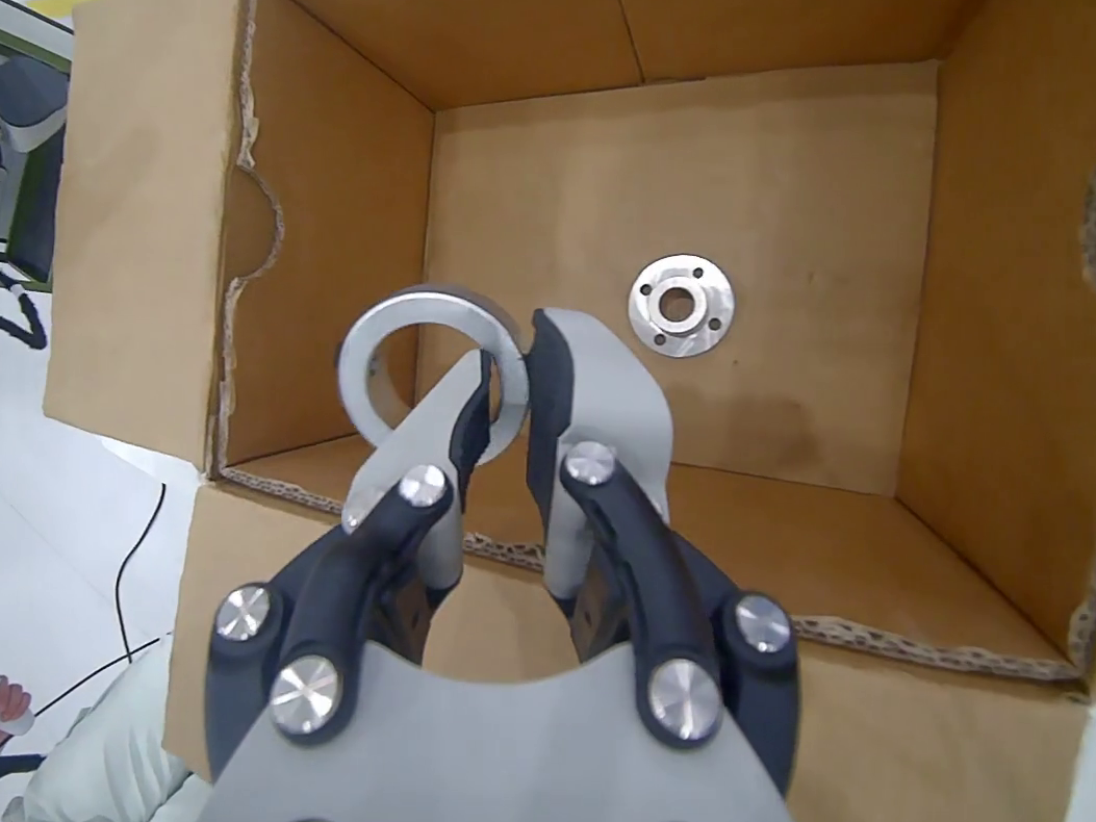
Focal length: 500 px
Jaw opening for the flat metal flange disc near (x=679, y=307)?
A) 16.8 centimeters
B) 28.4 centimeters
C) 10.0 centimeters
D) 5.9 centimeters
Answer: D
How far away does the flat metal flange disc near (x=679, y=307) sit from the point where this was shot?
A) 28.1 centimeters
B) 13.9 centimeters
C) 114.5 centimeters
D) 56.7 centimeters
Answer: A
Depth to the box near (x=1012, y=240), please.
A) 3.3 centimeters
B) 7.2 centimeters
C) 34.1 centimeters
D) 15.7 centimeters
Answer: D
